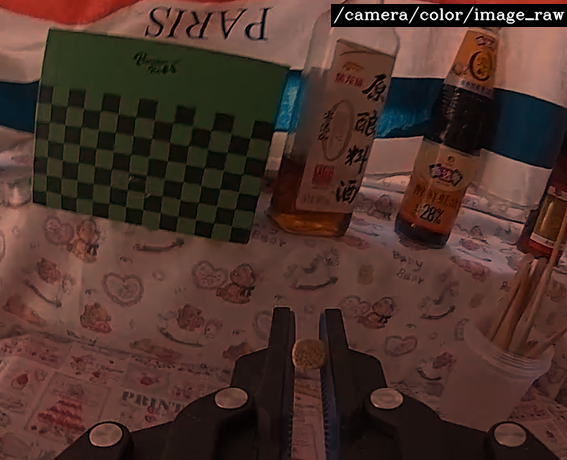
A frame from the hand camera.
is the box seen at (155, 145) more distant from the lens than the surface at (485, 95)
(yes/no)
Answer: no
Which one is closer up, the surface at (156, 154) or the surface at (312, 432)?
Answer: The surface at (156, 154) is closer.
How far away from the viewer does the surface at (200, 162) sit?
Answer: 269 millimetres, roughly.
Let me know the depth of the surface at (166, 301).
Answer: I'd estimate 324 millimetres.
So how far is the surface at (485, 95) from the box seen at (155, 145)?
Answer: 292 millimetres
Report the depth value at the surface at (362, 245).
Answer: Maybe 347 millimetres.
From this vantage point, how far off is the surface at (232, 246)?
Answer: It's 318 millimetres away.
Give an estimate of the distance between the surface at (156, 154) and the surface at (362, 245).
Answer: Best guess: 189 millimetres.
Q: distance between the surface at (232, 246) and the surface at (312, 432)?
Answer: They're about 173 millimetres apart.
